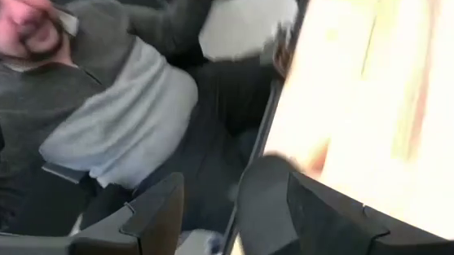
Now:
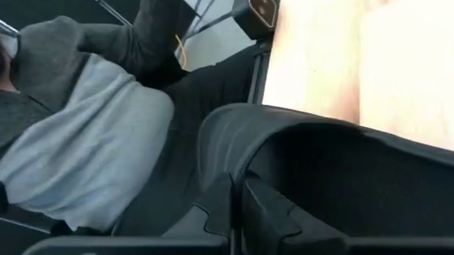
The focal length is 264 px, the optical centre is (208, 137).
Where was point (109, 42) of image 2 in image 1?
[150, 28]
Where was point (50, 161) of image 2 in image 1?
[105, 128]
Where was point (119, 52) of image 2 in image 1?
[155, 36]
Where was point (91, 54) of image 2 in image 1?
[136, 39]
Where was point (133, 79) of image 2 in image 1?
[168, 63]
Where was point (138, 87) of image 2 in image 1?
[173, 72]
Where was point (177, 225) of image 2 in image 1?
on the gripper
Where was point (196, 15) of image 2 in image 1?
out of view
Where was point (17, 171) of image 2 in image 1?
[77, 135]
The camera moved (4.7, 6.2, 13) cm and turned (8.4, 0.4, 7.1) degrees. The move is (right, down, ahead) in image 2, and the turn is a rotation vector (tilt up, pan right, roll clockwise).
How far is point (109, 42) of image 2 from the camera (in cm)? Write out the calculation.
Same point in image 1: (150, 28)
Lens distortion: small
Corrected for the turn = (150, 28) rotated by (-8.4, -0.4, -7.1) degrees = (141, 78)
Disparity in y = 78 - 42 = 36 px
Pixels from centre = 78 - 137 = -59 px
Depth = (focal length · move down - pixels from centre · move ahead) / disparity = (264 · 6.2 - (-59) · 13) / 36 = (1636.8 - (-767)) / 36 = 2403.8 / 36 = 66.8 cm
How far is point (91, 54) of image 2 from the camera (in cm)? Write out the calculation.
Same point in image 1: (136, 39)
Lens distortion: small
Corrected for the turn = (136, 39) rotated by (-8.4, -0.4, -7.1) degrees = (128, 90)
Disparity in x = 128 - 91 = 37 px
Pixels from centre = 128 - 208 = -80 px
Depth = (focal length · move right - pixels from centre · move ahead) / disparity = (264 · 4.7 - (-80) · 13) / 37 = (1240.8 - (-1040)) / 37 = 2280.8 / 37 = 61.6 cm
